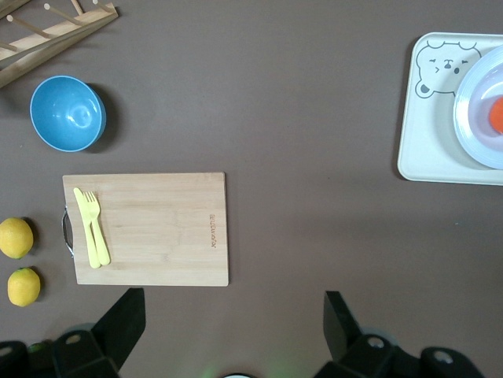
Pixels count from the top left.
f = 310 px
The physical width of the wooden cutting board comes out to 0.322 m.
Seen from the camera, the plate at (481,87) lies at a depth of 0.556 m.
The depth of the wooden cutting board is 0.617 m.
